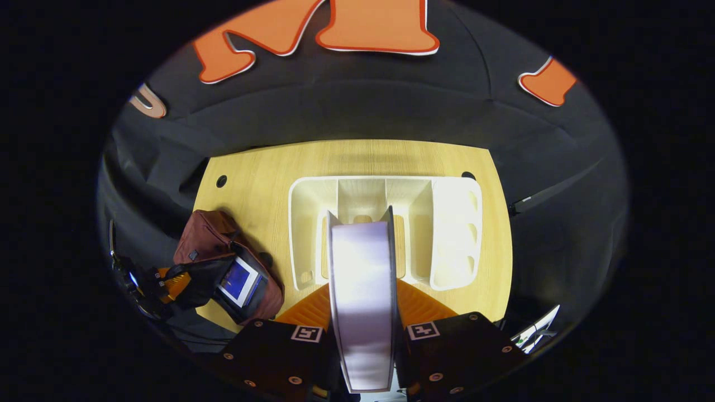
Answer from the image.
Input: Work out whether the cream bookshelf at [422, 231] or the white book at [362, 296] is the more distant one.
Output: the cream bookshelf
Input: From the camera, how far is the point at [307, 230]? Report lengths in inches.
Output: 14.9 in
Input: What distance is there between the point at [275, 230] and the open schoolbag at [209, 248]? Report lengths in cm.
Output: 21.5 cm
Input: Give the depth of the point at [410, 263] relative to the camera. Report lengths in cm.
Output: 41.4 cm
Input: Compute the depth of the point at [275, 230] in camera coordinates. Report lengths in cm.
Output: 45.8 cm
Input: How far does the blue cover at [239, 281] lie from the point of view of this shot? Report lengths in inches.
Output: 14.5 in
